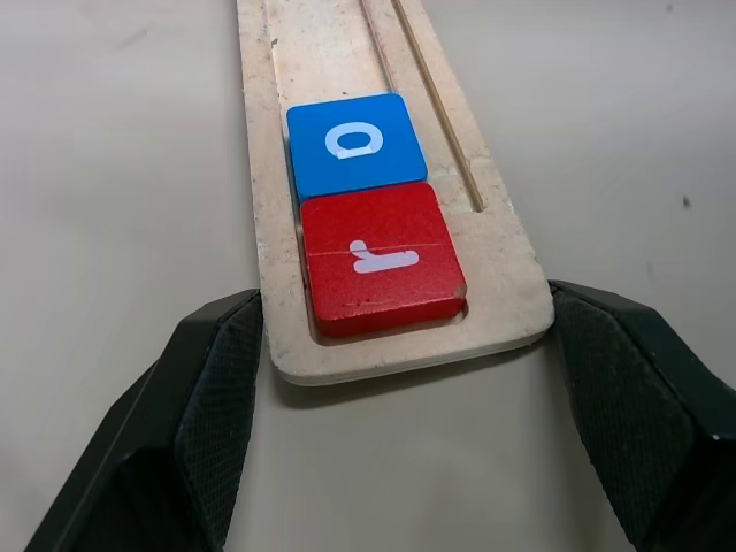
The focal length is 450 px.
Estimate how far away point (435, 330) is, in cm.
9.3
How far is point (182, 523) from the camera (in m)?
0.064
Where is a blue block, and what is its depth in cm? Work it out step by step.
Pixel: (353, 144)
Endpoints: (292, 155), (415, 133)
Size in pixels = √((415 - 292)² + (155 - 133)²) = 125 px
True size ≈ 3.1 cm
Distance from the camera = focal length · true size / size in pixels = 450 · 3.1 / 125 = 11.2 cm
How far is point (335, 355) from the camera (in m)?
0.090
